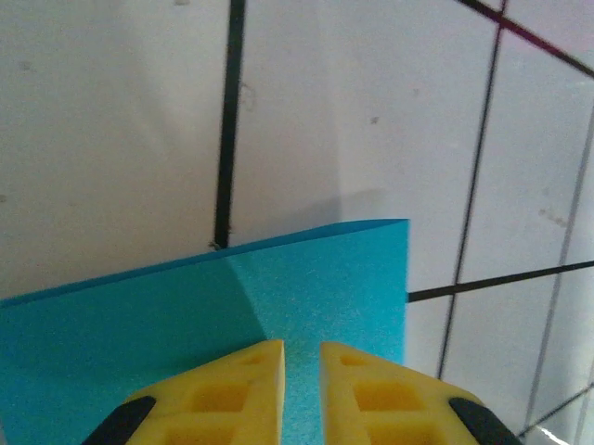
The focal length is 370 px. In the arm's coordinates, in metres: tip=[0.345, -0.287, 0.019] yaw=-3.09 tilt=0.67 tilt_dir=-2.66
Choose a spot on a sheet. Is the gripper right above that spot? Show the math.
Sheet: at (316, 278)
Spot straight below the gripper: (287, 348)
Gap right in the picture ~ 0.009 m
Gap up in the picture ~ 0.018 m
Picture right, in the arm's axes = (cos(yaw), sin(yaw)) = (cos(-3.09), sin(-3.09)) = (-0.999, -0.052)
Picture up, in the arm's axes = (-sin(yaw), cos(yaw)) = (0.052, -0.999)
Move = gap right * picture right + gap up * picture up = 0.009 * (-0.999, -0.052) + 0.018 * (0.052, -0.999) = (-0.008, -0.018) m
Goal = tip + move = (0.345, -0.287) + (-0.008, -0.018) = (0.337, -0.305) m
Length of the move = sqrt((-0.008)**2 + (-0.018)**2) = 0.01970 m
Lined up (within 0.02 m)? 0.01970 < 0.02, so yes
